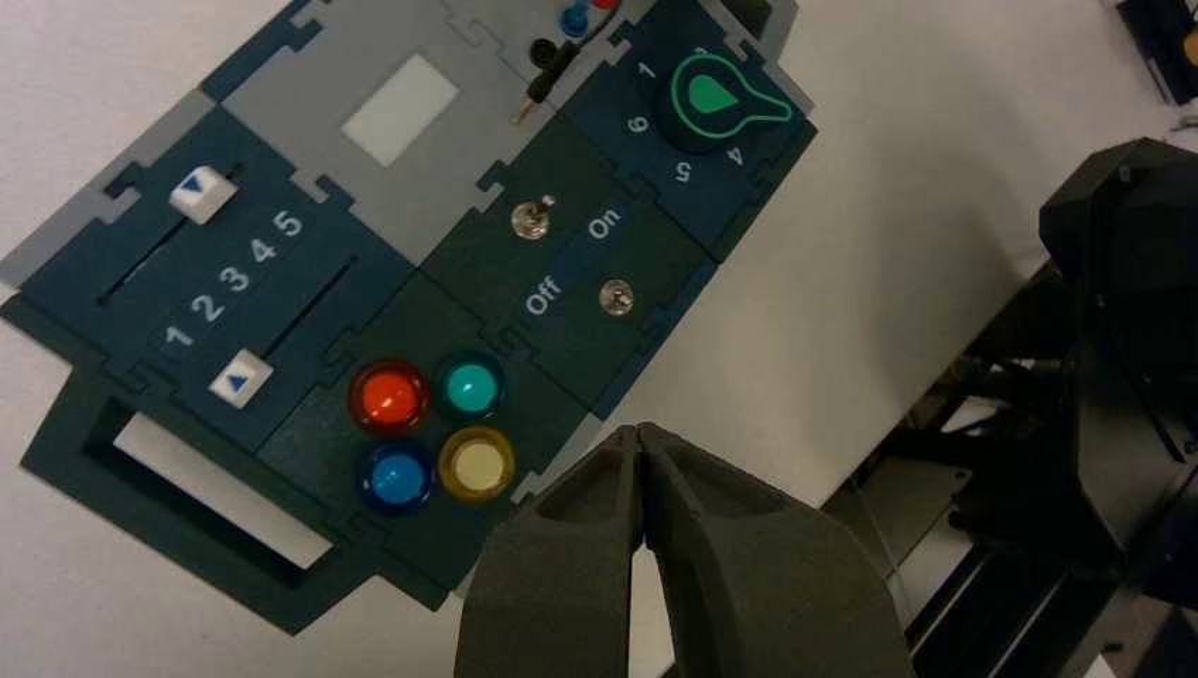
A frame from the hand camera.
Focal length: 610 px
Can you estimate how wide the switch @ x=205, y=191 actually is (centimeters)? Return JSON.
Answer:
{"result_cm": 1.9}
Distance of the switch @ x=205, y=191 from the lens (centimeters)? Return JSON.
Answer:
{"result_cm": 22.6}
